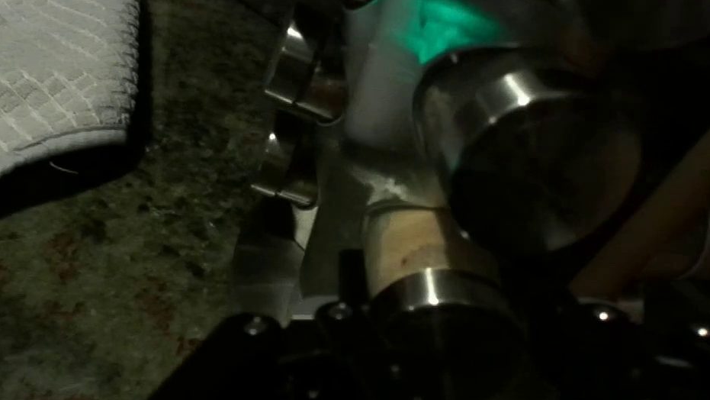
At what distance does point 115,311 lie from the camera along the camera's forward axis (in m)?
0.280

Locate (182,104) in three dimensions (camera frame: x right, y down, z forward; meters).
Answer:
(-0.126, -0.069, 0.407)

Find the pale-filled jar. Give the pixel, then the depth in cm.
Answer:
[419, 245], 15.6 cm

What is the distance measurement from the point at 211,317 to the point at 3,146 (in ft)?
0.493

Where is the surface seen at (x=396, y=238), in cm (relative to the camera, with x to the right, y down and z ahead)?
(1.2, 1.1, 16.2)

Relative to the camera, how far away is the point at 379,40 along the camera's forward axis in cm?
16.4

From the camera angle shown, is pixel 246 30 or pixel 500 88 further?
pixel 246 30

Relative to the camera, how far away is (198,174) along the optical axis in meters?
0.363

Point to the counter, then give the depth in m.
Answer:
(24, 317), 0.264 m

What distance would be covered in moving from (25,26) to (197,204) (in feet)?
0.661

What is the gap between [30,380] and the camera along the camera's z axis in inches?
9.63

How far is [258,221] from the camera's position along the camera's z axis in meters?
0.318

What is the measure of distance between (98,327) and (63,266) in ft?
0.142

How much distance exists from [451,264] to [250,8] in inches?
17.69

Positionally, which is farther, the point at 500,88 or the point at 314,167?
the point at 314,167

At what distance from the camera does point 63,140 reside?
0.308 meters

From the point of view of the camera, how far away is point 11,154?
11.64 inches

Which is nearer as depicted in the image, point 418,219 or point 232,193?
point 418,219

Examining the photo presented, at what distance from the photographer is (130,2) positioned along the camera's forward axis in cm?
42.5
